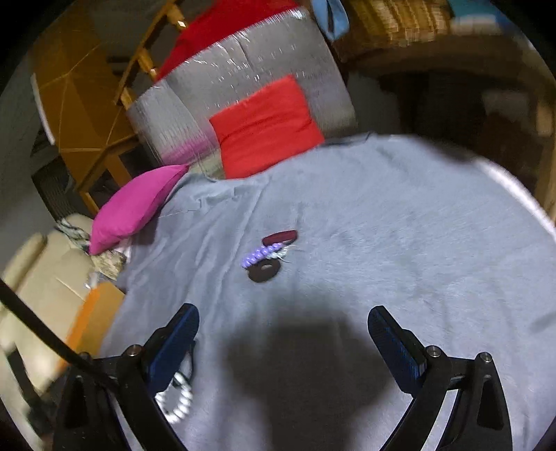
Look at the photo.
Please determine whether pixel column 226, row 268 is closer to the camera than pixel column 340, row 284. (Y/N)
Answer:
N.
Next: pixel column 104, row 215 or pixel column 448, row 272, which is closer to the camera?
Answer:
Pixel column 448, row 272.
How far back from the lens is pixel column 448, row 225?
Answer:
Approx. 8.1 inches.
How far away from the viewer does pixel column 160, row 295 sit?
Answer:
Approx. 14.1 inches.
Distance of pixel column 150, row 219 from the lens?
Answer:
Approx. 23.8 inches.
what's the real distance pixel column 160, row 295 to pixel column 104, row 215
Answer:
Approx. 18.3 inches.
